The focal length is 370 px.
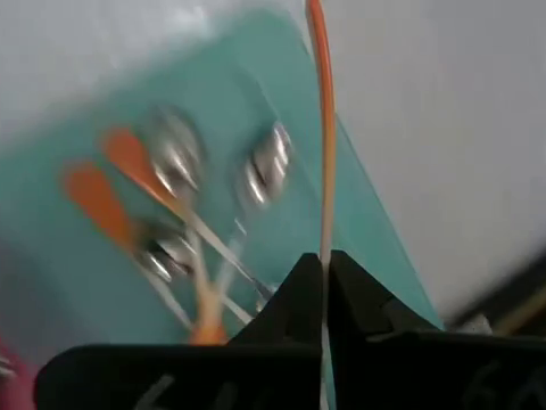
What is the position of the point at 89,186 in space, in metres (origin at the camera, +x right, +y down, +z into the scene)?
(-0.112, -0.011, 0.224)

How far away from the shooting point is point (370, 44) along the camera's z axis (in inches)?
10.85

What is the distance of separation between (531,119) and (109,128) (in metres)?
0.36

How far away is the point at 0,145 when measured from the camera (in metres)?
0.21

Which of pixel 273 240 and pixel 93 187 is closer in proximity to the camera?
pixel 93 187

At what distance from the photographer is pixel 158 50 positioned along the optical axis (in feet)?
0.75

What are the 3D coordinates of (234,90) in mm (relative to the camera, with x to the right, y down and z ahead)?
(-25, -76, 246)

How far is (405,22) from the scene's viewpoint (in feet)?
0.93

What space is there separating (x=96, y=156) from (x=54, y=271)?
7.5cm

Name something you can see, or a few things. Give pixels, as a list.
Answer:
- orange-handled spoon (328,132)

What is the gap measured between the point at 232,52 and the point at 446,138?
19.1 centimetres

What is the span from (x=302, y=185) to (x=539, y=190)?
9.94 inches

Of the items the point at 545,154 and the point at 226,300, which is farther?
the point at 545,154

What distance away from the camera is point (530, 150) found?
1.125ft

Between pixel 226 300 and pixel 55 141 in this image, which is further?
pixel 226 300

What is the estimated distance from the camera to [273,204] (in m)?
0.26

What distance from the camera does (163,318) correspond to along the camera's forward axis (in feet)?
0.81

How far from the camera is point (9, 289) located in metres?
0.22
